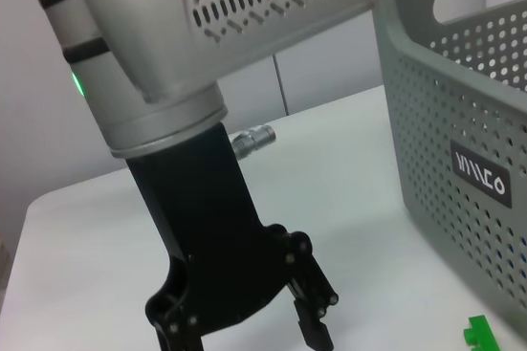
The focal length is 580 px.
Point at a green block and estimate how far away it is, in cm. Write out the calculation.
Pixel: (479, 336)
Edges: (472, 350), (495, 341)
Size in the image = √((495 - 472)² + (350 - 341)²) = 25 px
True size ≈ 1.4 cm
Depth = focal length · true size / size in the image = 580 · 1.4 / 25 = 32.5 cm
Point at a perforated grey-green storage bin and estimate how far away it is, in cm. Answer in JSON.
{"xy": [483, 137], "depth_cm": 28.7}
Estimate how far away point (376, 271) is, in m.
0.42
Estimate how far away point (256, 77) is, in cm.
70.2
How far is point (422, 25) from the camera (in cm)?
43.6
